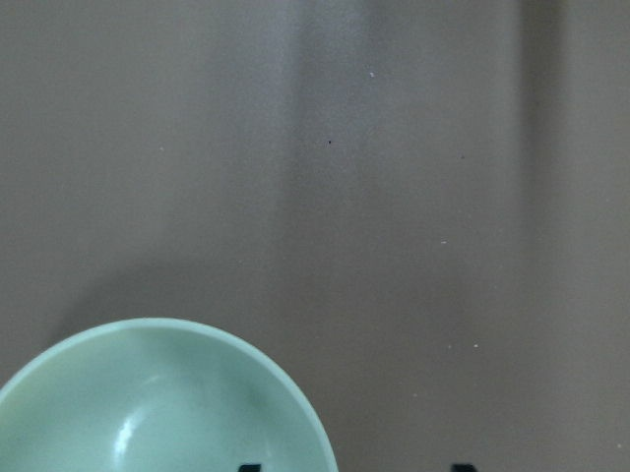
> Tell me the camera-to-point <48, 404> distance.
Around 0.177 m.
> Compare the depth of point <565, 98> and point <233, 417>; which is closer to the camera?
Point <233, 417>, I think.
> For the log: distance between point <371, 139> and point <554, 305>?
They're about 0.124 m apart.
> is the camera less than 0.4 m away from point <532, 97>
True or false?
True.
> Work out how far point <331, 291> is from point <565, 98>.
I'd say 0.162 m.
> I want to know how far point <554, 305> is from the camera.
0.227 m from the camera.
